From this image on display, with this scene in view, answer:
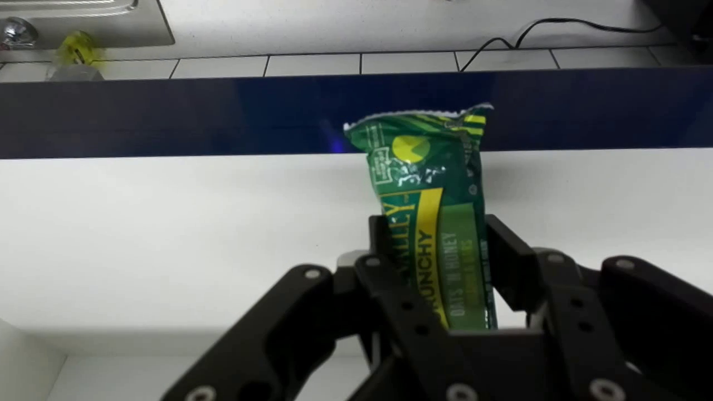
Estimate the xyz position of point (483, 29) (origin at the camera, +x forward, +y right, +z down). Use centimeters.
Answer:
(84.2, 25.4, -34.4)

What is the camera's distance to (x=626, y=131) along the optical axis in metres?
0.22

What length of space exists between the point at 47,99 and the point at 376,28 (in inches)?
27.36

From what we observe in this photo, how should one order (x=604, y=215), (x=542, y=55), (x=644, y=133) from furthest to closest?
(x=542, y=55) > (x=604, y=215) > (x=644, y=133)

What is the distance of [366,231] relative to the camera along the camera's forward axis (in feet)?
0.88

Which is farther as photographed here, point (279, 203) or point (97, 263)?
point (97, 263)

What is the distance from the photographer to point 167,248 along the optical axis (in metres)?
0.29

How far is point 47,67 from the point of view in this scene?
904 millimetres

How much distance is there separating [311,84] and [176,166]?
0.09 metres

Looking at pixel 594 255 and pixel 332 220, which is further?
pixel 594 255

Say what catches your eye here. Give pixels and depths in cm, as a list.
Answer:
- white bottom shelf [167,223]: 26.7 cm
- green granola bar [414,166]: 15.2 cm

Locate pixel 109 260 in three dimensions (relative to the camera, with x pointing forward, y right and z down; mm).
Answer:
(305, -188, 49)

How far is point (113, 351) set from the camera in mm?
456

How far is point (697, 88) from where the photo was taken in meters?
0.23

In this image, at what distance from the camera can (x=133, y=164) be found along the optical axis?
224mm

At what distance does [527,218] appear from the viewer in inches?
10.05

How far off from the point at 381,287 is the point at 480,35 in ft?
2.84

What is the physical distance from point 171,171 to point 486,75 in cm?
19.7
